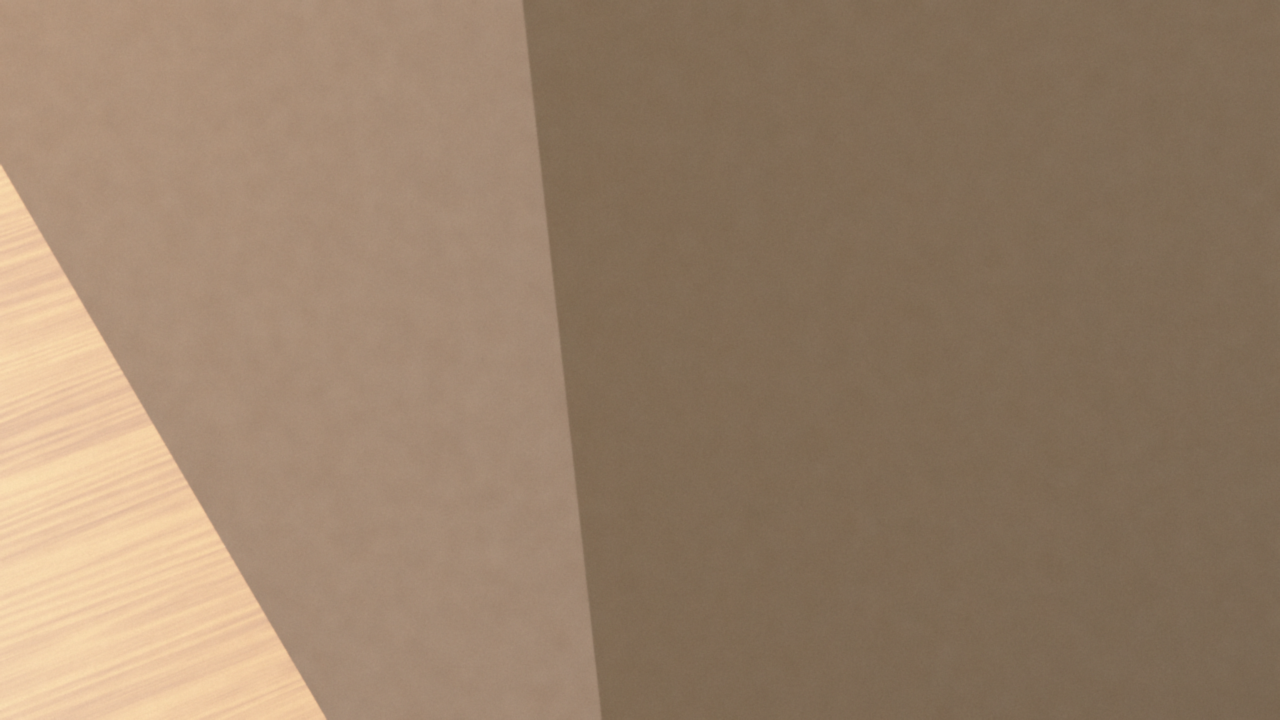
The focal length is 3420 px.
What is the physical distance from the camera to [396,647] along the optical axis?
42.4cm

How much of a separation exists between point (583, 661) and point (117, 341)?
0.231m

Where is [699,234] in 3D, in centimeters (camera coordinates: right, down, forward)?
(0.6, -1.2, 31.9)

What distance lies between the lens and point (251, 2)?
1.303 ft

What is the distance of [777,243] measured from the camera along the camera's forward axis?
32.3 centimetres

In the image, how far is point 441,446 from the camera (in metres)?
0.373

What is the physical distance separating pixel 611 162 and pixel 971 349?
0.159ft

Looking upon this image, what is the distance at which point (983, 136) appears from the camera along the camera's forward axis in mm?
327

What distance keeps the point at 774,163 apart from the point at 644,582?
4.6 cm

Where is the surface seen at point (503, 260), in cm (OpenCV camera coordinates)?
(-1.3, -1.0, 32.9)

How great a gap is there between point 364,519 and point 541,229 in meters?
0.114

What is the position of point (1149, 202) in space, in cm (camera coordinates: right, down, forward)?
(5.1, -1.6, 34.0)

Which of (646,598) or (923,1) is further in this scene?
(646,598)

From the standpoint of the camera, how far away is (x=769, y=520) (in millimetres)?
339

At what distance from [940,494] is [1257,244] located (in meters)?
0.041

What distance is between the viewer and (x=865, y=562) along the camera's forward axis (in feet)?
1.140

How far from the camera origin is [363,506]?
0.419 metres

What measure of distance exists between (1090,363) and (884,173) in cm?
3.6

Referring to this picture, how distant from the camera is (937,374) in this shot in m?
0.339
